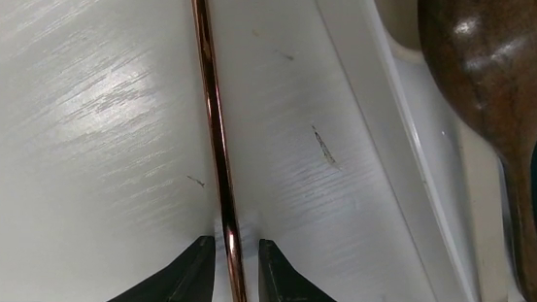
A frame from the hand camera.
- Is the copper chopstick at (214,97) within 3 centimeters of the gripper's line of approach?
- no
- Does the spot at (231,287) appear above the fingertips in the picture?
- No.
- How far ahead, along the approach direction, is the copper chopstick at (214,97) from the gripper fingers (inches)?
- Close to 0.8 inches.
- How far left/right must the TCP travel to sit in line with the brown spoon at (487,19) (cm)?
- Something like 6.0 centimeters to the right.
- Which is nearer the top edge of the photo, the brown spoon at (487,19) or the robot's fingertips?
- The brown spoon at (487,19) is closer to the top edge than the robot's fingertips.
